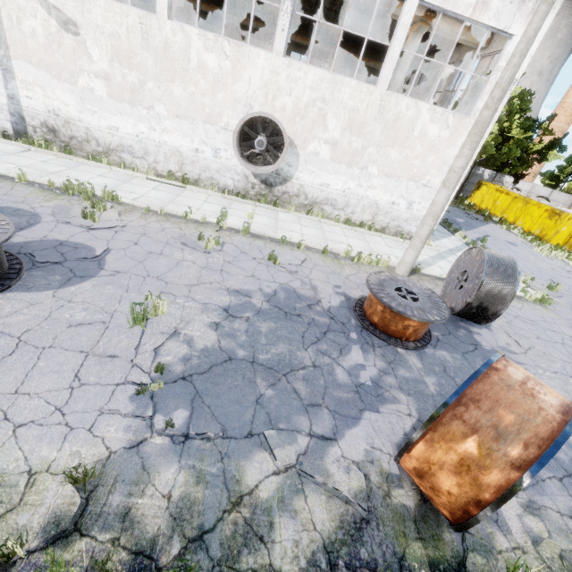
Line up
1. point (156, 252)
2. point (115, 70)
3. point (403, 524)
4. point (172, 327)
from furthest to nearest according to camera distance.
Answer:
point (115, 70), point (156, 252), point (172, 327), point (403, 524)

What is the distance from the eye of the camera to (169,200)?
10.6 meters

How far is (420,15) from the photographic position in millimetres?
12000

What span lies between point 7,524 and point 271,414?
296cm

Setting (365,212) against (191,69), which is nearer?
(191,69)

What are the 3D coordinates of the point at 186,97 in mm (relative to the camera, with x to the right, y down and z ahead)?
(-3855, -7277, 11062)

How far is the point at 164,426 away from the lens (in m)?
3.81

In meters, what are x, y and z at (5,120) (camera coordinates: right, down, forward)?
(-11.19, -6.62, 11.42)

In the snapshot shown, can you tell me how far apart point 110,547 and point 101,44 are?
46.8 ft

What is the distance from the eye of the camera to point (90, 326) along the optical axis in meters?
4.91

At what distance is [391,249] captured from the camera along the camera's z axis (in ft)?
40.4

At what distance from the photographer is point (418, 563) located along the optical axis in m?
3.29

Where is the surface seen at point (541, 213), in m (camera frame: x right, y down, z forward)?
(20.90, -5.97, 23.42)

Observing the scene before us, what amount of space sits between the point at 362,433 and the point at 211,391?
2.47 m

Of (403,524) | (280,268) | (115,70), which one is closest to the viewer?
(403,524)

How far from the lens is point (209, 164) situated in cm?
1234

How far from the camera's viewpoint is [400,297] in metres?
6.84

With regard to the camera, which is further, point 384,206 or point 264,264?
point 384,206

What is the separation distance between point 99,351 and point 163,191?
8.42 m

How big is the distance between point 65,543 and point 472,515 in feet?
13.1

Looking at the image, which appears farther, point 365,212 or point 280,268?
point 365,212

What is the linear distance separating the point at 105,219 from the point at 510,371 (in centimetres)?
963

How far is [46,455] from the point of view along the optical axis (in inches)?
128
